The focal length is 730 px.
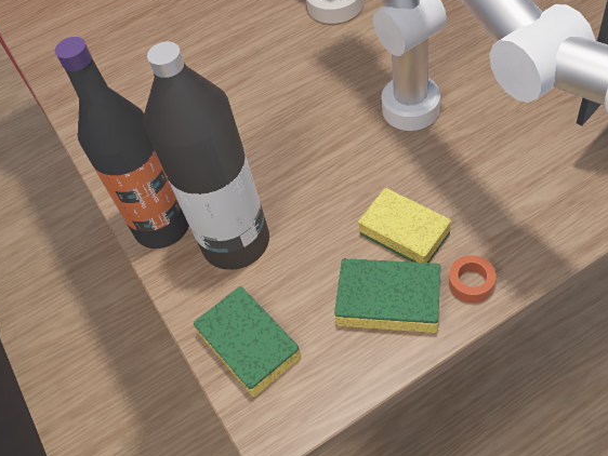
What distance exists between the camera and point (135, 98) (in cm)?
108.3

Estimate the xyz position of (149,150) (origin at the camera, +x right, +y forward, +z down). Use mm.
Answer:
(-170, 804, -85)

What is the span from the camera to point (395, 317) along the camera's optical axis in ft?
2.603

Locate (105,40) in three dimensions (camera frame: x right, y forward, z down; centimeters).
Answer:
(-31.8, 116.8, -30.1)

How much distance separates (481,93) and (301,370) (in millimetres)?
465

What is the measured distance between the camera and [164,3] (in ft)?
3.940

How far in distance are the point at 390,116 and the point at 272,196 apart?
0.628 feet

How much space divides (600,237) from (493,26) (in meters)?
0.339

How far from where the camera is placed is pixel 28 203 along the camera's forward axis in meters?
1.915

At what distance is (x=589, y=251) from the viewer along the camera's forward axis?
0.840 meters

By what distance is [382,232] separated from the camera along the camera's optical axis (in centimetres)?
85.7

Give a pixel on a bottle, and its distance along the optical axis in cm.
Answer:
(205, 161), 72.4 cm

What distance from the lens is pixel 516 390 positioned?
4.802 ft

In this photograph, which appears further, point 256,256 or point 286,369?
point 256,256

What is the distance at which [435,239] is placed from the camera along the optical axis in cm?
84.3

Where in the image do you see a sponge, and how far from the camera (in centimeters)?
(388,295), 80.9 centimeters

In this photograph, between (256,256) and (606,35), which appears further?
(256,256)

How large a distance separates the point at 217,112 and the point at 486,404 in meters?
0.991

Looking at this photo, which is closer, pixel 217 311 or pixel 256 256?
pixel 217 311
